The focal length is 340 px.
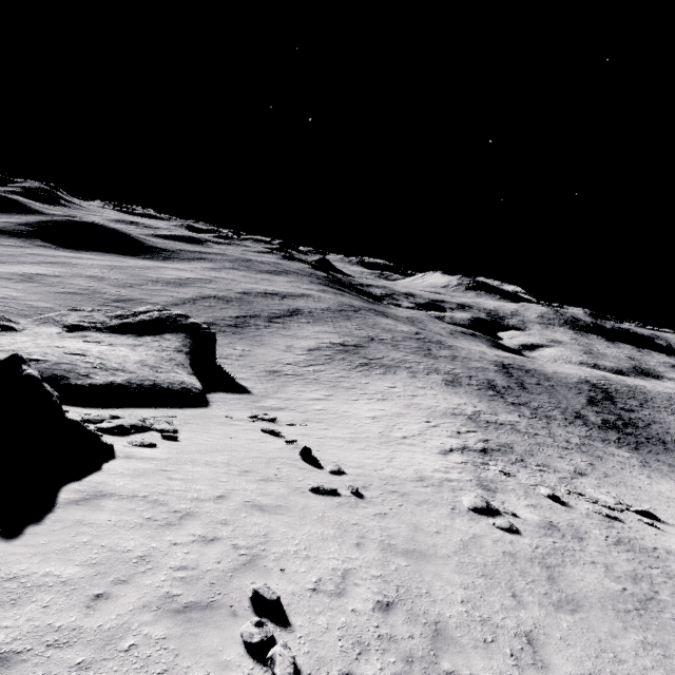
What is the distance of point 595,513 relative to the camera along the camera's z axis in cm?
1680

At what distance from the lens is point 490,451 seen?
24438 mm

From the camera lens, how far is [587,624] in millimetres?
8211

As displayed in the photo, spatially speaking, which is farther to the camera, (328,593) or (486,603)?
(486,603)

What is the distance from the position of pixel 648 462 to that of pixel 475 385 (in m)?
19.4

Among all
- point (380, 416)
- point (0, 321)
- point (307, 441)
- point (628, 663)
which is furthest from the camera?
point (0, 321)

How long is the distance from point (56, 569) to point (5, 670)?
182 cm

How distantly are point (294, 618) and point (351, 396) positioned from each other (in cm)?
2768

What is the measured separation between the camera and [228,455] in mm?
13844

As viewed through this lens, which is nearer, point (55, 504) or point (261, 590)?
point (261, 590)

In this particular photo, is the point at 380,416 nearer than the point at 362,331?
Yes

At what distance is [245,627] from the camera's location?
5574 millimetres

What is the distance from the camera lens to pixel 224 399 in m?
27.0

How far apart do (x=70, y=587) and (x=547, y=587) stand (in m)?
11.3

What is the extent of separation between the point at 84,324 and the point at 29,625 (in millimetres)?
36406

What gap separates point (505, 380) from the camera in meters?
55.3

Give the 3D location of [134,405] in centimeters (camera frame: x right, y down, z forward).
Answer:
(-1255, 420, 2086)

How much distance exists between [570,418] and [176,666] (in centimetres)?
5245

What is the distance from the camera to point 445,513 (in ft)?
41.8

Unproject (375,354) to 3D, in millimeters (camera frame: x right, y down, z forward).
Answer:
(6195, 2800, 54312)

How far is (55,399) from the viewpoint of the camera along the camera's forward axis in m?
9.69

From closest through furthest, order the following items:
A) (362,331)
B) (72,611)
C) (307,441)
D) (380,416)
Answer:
1. (72,611)
2. (307,441)
3. (380,416)
4. (362,331)

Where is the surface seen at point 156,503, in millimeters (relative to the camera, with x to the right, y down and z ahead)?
(-4560, 4187, 8508)
